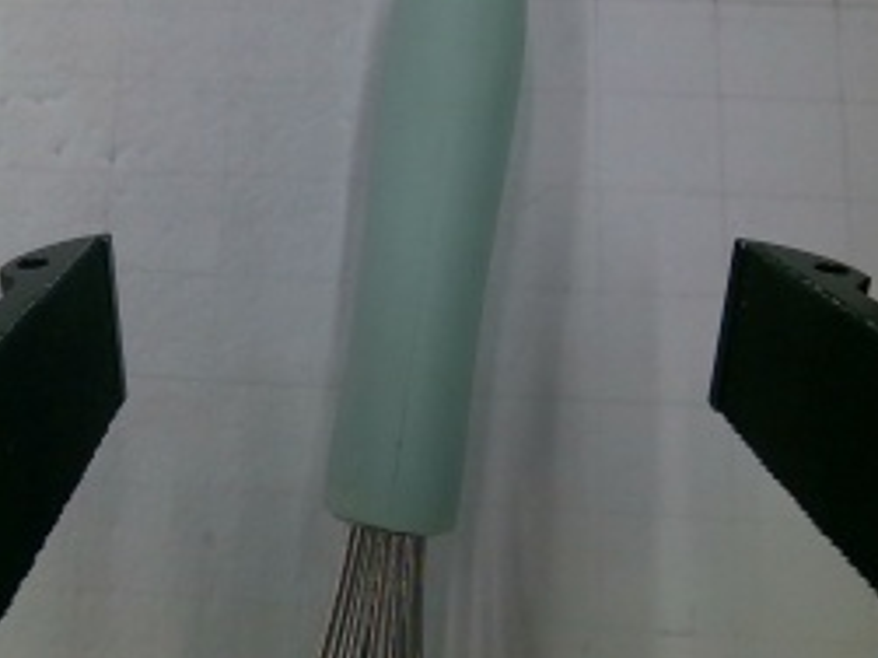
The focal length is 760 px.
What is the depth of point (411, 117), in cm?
13.0
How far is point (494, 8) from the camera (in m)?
0.133
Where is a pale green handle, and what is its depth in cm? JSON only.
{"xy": [452, 40], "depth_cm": 13.1}
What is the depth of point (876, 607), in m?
0.134
